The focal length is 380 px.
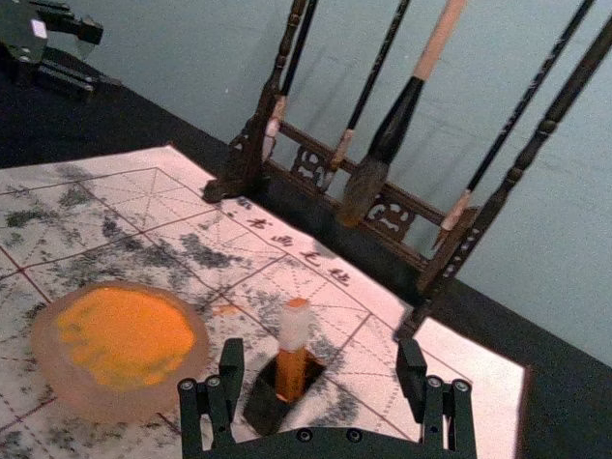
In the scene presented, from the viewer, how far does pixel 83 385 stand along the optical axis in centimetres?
20.0

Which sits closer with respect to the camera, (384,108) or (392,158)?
(392,158)

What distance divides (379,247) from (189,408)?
14.77 inches

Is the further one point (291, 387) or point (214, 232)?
point (214, 232)

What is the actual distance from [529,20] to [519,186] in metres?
0.168

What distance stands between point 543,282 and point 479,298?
72 mm

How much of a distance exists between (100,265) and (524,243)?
0.435 metres

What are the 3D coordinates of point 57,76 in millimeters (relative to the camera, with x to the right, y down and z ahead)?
(-190, -117, 287)

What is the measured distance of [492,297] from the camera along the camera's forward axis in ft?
1.529

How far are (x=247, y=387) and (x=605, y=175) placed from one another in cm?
40.1

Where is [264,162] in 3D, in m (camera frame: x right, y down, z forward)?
(-0.047, -0.075, 0.429)

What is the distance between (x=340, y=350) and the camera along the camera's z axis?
302 mm

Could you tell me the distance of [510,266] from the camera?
1.473 ft

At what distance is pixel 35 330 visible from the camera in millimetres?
218

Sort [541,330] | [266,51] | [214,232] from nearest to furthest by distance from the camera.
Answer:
1. [214,232]
2. [541,330]
3. [266,51]

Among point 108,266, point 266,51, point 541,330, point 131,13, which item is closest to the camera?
point 108,266

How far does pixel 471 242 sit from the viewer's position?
32.1 cm

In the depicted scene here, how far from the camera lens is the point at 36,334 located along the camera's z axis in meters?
0.216

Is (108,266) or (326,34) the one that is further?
(326,34)

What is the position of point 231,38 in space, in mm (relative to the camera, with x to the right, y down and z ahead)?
(-109, -280, 553)

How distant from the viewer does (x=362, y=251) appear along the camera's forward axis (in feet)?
1.481

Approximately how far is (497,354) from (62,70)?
0.453 m

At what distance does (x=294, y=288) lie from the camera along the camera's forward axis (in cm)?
35.0
